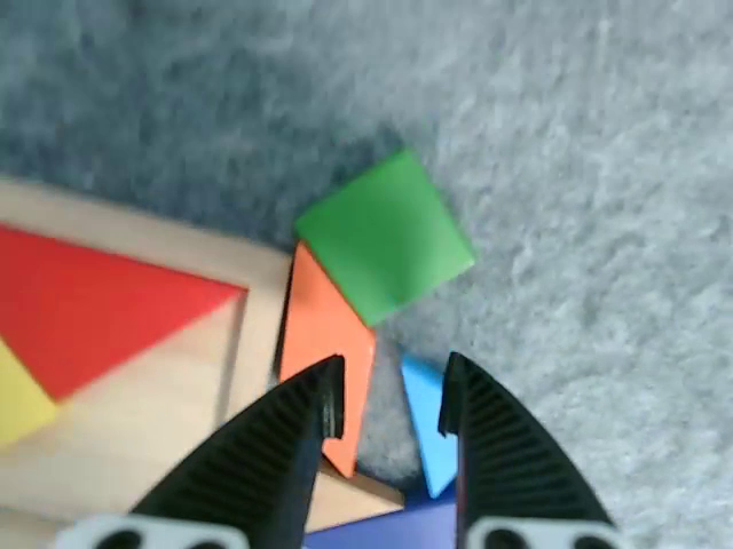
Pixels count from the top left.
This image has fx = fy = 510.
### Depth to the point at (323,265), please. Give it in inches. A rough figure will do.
Roughly 5 in from the viewpoint.

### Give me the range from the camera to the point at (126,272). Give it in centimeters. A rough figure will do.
It's roughly 14 cm from the lens.

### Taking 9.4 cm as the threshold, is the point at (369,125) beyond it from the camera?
yep

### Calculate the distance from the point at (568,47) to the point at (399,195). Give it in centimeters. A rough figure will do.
Close to 6 cm.

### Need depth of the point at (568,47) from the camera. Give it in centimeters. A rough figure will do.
13 cm, roughly.

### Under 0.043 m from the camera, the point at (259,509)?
nope

